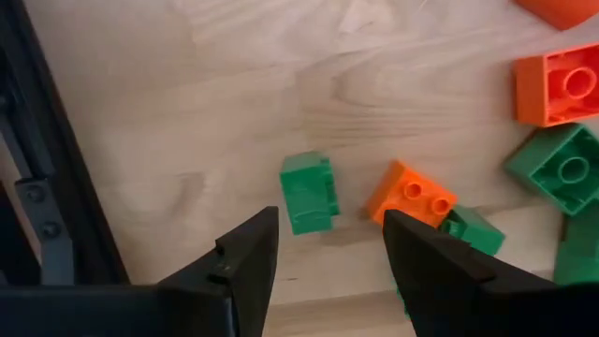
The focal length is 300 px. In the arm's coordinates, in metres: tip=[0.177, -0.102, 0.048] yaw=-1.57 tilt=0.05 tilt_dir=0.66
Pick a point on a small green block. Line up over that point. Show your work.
Small green block: pixel (307, 191)
Spot straight below the gripper: (326, 191)
Error right in the image ≈ -0.009 m
Error up in the image ≈ 0.000 m
Image right, in the arm's axes = (cos(yaw), sin(yaw)) = (cos(-1.57), sin(-1.57)) = (0.001, -1.000)
Image up, in the arm's axes = (-sin(yaw), cos(yaw)) = (1.000, 0.001)
Move = error right * image right + error up * image up = -0.009 * (0.001, -1.000) + 0.000 * (1.000, 0.001) = (0.000, 0.009) m
New position = tip + move = (0.177, -0.102) + (0.000, 0.009) = (0.177, -0.093) m
Distance to move = sqrt(0.000^2 + 0.009^2) = 0.009 m
Lined up to begin with (within 0.02 m)? 0.009 < 0.02, so yes
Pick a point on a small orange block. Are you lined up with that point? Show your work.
Small orange block: pixel (410, 193)
Spot straight below the gripper: (326, 191)
Error right in the image ≈ 0.044 m
Error up in the image ≈ -0.007 m
Image right, in the arm's axes = (cos(yaw), sin(yaw)) = (cos(-1.57), sin(-1.57)) = (0.001, -1.000)
Image up, in the arm's axes = (-sin(yaw), cos(yaw)) = (1.000, 0.001)
Move = error right * image right + error up * image up = 0.044 * (0.001, -1.000) + (-0.007) * (1.000, 0.001) = (-0.007, -0.044) m
New position = tip + move = (0.177, -0.102) + (-0.007, -0.044) = (0.170, -0.146) m
Distance to move = sqrt((-0.007)^2 + (-0.044)^2) = 0.045 m
Lined up (within 0.02 m)? 0.045 >= 0.02, so no
